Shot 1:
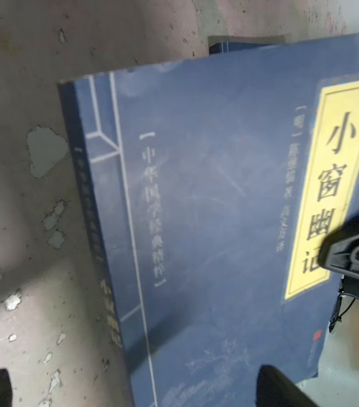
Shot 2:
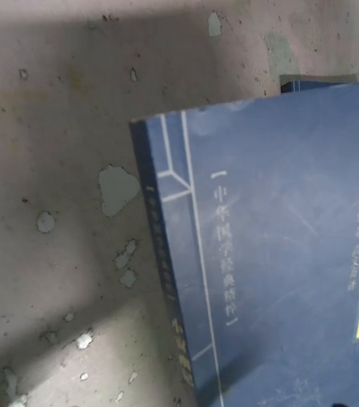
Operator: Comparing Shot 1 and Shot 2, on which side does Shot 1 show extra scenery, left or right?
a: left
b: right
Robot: b
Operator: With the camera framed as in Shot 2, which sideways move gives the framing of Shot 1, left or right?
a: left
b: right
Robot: b
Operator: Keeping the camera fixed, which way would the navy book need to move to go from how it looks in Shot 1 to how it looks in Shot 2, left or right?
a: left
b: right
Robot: b
